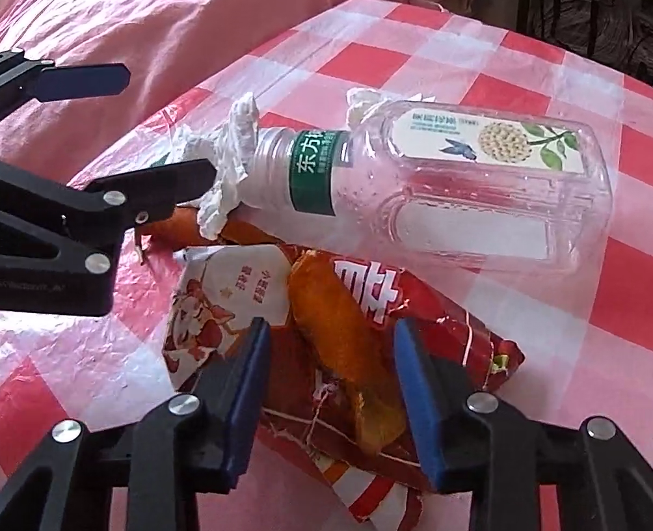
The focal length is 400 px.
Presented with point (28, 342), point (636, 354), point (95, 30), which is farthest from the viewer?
point (95, 30)

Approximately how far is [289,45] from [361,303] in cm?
26.3

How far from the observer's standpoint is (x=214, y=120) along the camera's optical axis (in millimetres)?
262

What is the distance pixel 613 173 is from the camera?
189mm

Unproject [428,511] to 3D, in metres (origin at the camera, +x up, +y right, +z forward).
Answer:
(-0.088, 0.035, 0.120)

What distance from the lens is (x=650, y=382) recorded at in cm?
12.5

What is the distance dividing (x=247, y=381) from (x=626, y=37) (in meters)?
1.374

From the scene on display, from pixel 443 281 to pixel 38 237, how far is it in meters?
0.154

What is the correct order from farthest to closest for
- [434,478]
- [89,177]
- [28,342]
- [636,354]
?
[89,177]
[28,342]
[636,354]
[434,478]

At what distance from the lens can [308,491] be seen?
130 mm

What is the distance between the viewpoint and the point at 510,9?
902 millimetres

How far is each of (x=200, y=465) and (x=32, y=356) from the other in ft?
0.569

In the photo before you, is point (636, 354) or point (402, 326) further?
point (636, 354)

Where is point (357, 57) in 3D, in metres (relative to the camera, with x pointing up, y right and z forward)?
(0.163, 0.024, 0.285)

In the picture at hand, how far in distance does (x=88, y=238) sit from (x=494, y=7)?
1144mm

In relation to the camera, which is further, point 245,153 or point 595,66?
point 595,66

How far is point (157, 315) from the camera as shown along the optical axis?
0.591 ft

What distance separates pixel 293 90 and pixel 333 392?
0.732ft

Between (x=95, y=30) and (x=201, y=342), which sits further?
(x=95, y=30)

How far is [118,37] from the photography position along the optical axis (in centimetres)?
28.6

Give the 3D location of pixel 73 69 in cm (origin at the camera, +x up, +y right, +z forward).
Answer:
(9.4, -12.8, 15.2)

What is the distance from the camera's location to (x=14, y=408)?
0.506 feet

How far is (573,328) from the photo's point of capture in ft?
0.485
